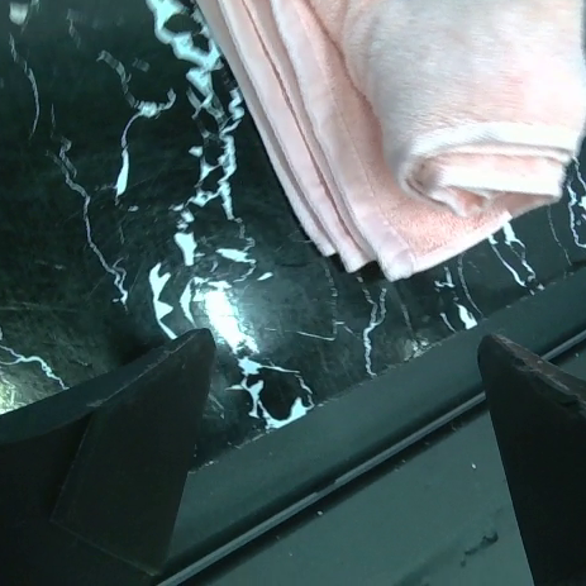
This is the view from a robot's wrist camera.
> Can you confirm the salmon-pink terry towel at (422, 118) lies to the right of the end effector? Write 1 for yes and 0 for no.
1
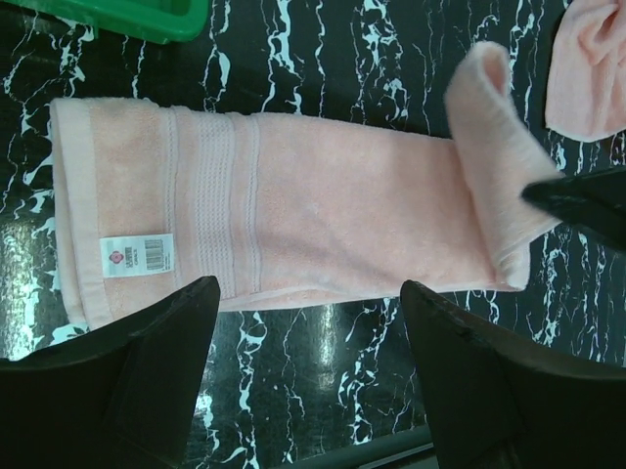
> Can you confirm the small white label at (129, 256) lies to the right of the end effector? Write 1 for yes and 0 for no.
0
